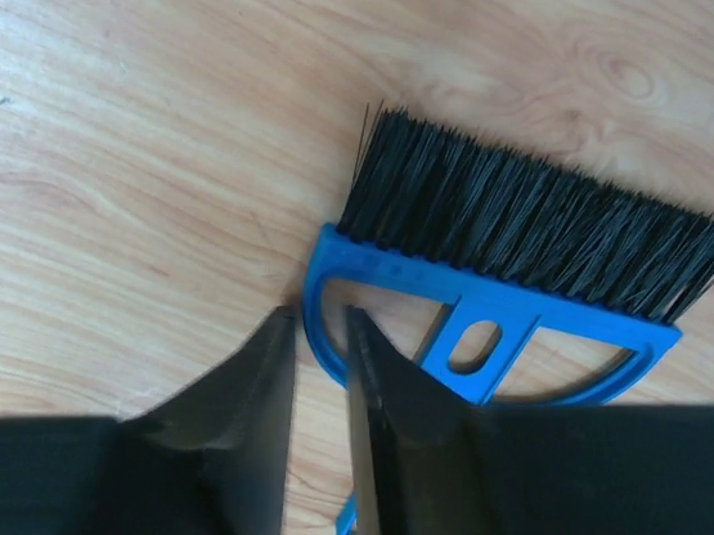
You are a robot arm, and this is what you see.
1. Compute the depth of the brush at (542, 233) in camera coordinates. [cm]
14.1 cm
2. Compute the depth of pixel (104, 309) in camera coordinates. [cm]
14.1 cm
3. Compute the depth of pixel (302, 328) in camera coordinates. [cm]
15.3 cm
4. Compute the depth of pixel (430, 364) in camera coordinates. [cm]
16.2 cm
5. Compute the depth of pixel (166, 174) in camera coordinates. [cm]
12.3 cm
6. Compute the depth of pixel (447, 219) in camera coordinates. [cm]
13.4 cm
